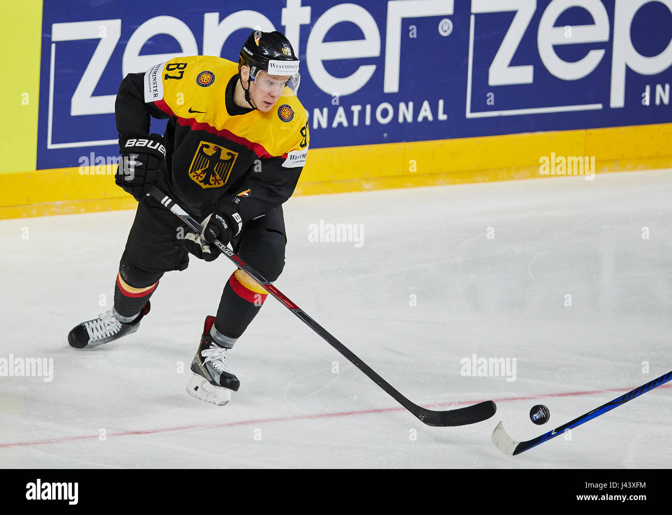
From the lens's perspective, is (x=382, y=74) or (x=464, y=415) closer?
(x=464, y=415)

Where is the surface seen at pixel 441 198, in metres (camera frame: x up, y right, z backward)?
(0.37, 0.65, -12.52)

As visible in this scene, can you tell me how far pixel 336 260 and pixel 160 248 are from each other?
296 centimetres

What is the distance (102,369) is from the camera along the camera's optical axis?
738 cm

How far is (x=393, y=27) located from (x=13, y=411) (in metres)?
6.30

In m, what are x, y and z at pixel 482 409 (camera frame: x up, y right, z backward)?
(-0.49, 0.47, -6.48)

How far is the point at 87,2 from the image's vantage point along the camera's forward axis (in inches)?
426

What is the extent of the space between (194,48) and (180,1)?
279 mm

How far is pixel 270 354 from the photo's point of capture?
309 inches

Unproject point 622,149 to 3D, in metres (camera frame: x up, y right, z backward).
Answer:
(0.76, 2.00, -14.09)

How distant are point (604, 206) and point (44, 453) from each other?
677cm

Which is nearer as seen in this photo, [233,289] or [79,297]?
[233,289]

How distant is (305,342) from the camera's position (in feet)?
26.6

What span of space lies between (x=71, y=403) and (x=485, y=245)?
4.33 meters

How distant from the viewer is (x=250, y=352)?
7887mm

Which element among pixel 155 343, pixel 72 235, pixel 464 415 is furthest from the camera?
pixel 72 235

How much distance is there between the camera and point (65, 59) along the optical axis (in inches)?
426

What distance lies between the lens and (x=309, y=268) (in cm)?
986

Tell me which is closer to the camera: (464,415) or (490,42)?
(464,415)

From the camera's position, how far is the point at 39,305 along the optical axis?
8633 millimetres

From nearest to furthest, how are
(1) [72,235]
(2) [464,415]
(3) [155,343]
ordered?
(2) [464,415] → (3) [155,343] → (1) [72,235]

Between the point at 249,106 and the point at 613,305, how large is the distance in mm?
2889
